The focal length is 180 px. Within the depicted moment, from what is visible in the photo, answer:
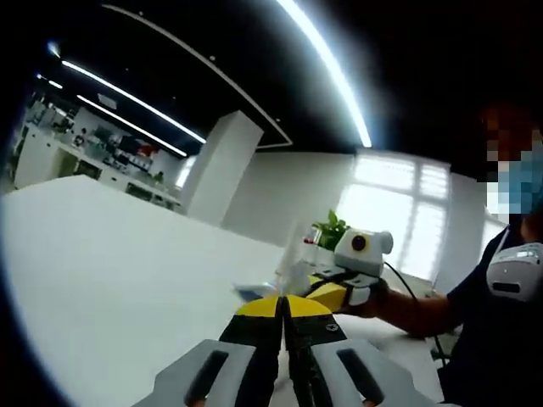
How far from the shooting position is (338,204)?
2748 mm

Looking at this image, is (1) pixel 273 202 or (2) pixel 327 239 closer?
(2) pixel 327 239

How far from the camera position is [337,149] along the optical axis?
10.028ft

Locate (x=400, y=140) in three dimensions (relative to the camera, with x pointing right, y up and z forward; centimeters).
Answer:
(194.8, 120.3, 228.2)

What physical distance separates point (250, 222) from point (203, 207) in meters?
1.17

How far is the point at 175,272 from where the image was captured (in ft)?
0.78

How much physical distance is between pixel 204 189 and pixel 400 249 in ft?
9.90

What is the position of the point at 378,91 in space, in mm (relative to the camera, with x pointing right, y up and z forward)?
(1247, 1548, 1639)

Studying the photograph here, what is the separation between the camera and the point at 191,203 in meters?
2.51

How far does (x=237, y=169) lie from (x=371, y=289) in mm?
3037

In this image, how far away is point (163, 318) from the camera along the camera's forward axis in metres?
0.13

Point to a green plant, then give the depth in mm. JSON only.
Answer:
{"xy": [329, 228], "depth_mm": 1108}

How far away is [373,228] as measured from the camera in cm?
235.9

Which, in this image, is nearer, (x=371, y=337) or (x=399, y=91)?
(x=371, y=337)

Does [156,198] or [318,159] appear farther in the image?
[318,159]

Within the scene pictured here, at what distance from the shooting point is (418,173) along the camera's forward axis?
2.14m

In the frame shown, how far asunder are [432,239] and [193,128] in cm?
550.7

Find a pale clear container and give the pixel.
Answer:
(295, 258)

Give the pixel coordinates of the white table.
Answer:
[110, 272]

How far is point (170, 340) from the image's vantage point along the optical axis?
10.3 cm
